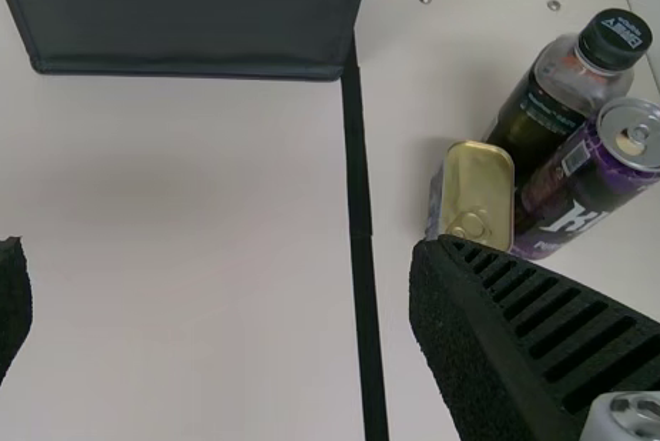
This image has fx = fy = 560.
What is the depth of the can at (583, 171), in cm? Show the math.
Real span ≈ 5.3 cm
Edge pixels: (563, 145), (612, 210)
Span in pixels = √((612 - 563)² + (210 - 145)²) = 81 px
Distance from the camera = focal length · real span / span in pixels = 560 · 5.3 / 81 = 36.6 cm
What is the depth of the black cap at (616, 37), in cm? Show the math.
Real span ≈ 4.0 cm
Edge pixels: (594, 63), (635, 16)
Span in pixels = √((635 - 594)² + (63 - 16)²) = 62 px
Distance from the camera = focal length · real span / span in pixels = 560 · 4.0 / 62 = 36.1 cm
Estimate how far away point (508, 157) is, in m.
0.454
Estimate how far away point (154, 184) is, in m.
0.482
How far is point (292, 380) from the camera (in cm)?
41.9
